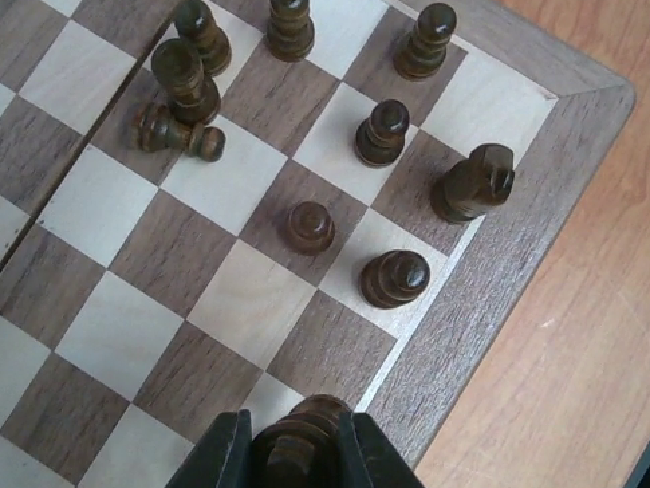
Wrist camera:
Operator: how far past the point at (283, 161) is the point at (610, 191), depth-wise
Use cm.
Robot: 3.0 cm
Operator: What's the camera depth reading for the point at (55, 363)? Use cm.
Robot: 15.8 cm
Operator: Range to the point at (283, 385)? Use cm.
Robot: 16.1 cm
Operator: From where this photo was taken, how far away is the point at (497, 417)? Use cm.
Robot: 18.8 cm
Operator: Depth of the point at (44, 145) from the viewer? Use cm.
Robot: 16.5 cm
